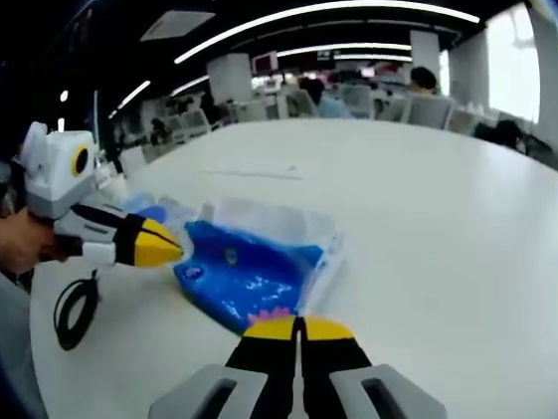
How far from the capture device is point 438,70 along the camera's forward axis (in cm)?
307.6

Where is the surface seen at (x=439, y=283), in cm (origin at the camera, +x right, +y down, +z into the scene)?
(14.1, 6.4, 13.9)

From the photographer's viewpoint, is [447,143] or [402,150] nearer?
[402,150]

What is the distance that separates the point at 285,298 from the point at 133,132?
265.72 inches

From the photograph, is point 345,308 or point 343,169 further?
point 343,169

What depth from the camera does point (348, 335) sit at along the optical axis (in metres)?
0.077

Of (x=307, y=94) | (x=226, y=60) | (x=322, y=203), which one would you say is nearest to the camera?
(x=322, y=203)

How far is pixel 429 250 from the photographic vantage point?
0.565 ft

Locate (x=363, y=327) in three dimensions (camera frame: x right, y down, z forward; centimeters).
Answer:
(6.1, 8.6, 12.8)

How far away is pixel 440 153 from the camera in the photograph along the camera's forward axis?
387 millimetres

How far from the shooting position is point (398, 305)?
13.5cm

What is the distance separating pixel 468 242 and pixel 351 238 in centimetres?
14.5

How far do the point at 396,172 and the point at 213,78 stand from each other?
244.92 inches

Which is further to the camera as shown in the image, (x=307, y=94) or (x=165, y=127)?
(x=165, y=127)

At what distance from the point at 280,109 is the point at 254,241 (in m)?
3.945

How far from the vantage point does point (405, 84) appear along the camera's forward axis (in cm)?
403.4

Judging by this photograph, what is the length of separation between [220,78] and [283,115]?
277.4 cm

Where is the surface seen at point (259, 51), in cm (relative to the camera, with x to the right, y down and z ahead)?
(-64.6, -444.2, 467.2)

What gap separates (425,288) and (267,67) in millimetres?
3648

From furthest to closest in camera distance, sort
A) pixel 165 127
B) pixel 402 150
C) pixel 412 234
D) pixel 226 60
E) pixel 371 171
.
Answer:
1. pixel 165 127
2. pixel 226 60
3. pixel 402 150
4. pixel 371 171
5. pixel 412 234

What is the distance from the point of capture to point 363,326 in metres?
0.129

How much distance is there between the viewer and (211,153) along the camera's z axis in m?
0.621

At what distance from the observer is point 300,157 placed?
0.440 meters
